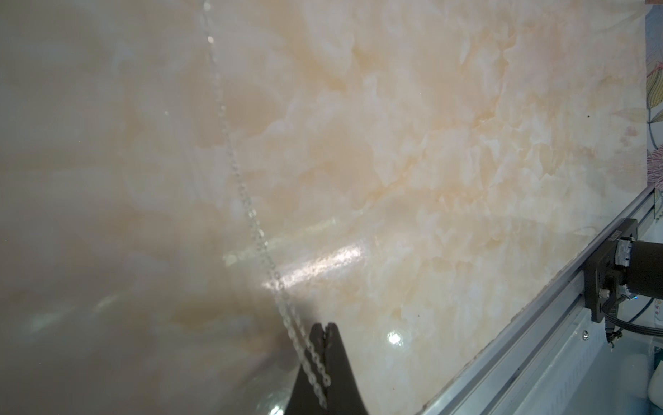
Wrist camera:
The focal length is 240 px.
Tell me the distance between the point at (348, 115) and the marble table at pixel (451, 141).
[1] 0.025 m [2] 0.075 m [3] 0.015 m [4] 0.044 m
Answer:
2
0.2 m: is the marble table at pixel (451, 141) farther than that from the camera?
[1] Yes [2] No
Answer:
2
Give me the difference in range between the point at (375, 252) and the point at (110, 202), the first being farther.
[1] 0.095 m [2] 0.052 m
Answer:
2
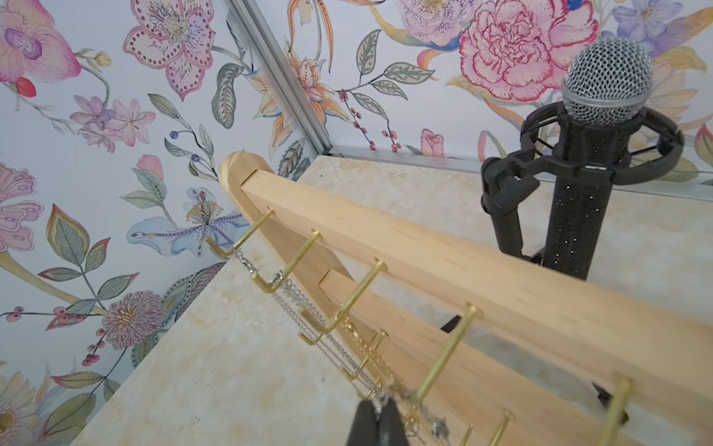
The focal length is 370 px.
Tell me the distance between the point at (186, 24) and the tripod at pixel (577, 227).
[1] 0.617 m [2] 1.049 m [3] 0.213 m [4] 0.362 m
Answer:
1
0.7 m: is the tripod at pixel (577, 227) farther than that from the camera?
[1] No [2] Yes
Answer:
1
